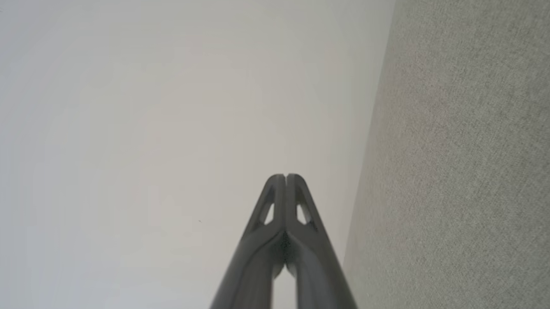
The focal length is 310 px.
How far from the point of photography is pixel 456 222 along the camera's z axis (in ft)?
0.691

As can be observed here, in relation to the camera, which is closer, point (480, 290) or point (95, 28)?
point (480, 290)

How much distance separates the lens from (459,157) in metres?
0.204

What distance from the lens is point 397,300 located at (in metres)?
0.317

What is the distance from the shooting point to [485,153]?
0.178m

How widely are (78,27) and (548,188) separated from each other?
573 millimetres

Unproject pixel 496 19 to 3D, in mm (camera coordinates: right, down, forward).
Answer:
(125, -76, 165)

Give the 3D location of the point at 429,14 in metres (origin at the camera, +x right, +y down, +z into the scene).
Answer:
(0.126, -0.113, 0.242)

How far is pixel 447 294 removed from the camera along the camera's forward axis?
22.7 cm

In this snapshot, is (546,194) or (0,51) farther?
(0,51)

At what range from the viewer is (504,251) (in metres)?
0.168

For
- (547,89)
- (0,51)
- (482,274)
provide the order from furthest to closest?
1. (0,51)
2. (482,274)
3. (547,89)

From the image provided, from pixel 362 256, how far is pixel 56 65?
0.550 metres

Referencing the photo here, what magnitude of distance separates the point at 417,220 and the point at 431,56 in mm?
136

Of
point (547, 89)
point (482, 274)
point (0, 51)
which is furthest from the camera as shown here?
point (0, 51)

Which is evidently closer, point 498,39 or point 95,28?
point 498,39

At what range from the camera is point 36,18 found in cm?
44.5

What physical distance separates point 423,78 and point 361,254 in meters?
0.288

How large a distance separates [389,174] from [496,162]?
161mm

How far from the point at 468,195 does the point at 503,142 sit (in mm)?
46

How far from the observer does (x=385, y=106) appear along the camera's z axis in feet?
1.127

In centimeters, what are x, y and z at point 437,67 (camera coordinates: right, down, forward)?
(12.3, -6.5, 22.9)

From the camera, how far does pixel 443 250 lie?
0.227 meters
